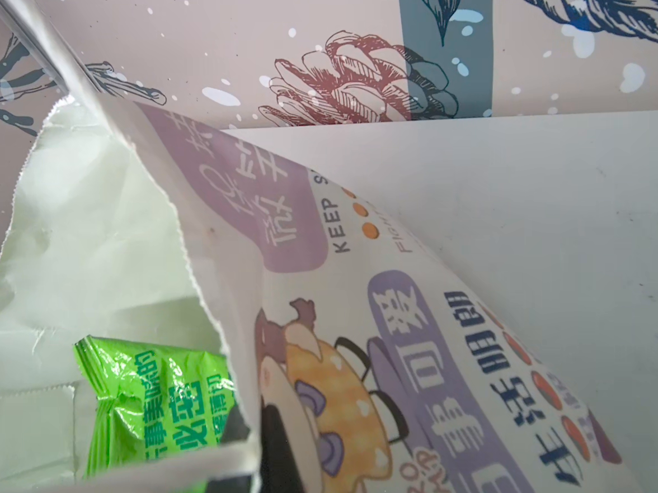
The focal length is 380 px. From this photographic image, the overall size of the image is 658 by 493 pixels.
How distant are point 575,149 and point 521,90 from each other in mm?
83

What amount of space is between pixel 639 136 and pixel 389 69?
0.239 m

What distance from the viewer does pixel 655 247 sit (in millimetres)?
345

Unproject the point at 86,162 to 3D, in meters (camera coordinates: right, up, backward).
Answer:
(-0.100, 0.032, -0.137)

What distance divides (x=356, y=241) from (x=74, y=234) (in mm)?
133

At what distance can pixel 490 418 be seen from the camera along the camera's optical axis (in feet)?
0.568

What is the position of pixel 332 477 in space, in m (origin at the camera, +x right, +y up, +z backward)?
(-0.001, -0.058, -0.109)

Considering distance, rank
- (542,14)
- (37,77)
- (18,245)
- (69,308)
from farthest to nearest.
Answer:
1. (37,77)
2. (542,14)
3. (69,308)
4. (18,245)

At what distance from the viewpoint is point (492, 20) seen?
15.52 inches

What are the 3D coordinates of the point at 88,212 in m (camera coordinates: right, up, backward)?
(-0.111, 0.014, -0.155)

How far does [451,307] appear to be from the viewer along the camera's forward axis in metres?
0.200

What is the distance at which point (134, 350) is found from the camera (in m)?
0.185

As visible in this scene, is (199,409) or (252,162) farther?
(199,409)

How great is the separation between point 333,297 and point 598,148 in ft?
1.200

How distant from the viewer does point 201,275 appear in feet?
0.297

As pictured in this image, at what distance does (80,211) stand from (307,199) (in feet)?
0.343

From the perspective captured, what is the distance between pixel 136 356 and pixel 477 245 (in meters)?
0.306

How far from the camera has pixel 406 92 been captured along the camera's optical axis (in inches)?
18.77

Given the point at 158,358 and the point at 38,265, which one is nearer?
the point at 38,265

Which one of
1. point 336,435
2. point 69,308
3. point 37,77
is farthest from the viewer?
point 37,77

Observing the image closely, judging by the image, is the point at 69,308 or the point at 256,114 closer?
the point at 69,308

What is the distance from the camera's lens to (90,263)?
0.170 m

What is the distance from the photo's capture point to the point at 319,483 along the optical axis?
0.338 feet
